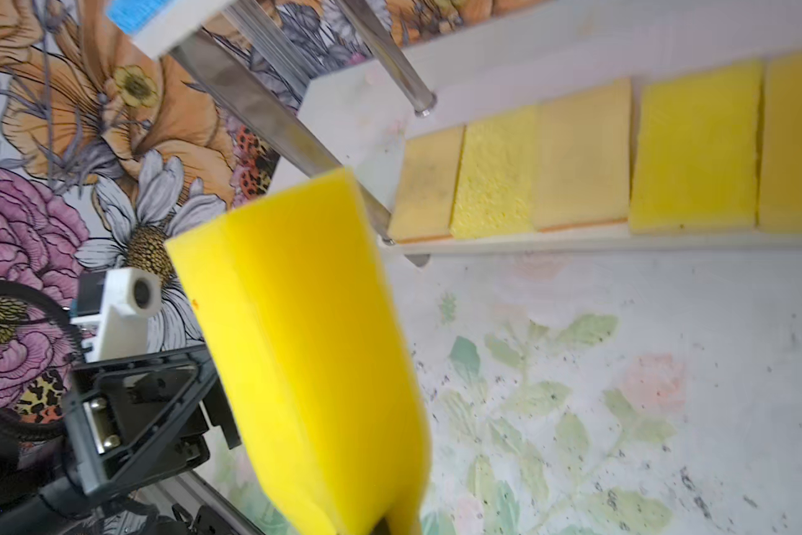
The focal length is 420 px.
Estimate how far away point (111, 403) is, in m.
0.22
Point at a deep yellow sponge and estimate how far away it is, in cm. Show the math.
Position in the image: (281, 272)
Edge pixels: (256, 201), (381, 518)
Size in pixels = √((381 − 256)² + (518 − 201)²) = 341 px
Actual size ≈ 6.1 cm
Distance from the camera = focal length × actual size ÷ size in pixels = 420 × 6.1 ÷ 341 = 7.5 cm
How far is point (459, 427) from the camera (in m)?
0.41
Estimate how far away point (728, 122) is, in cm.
28.4
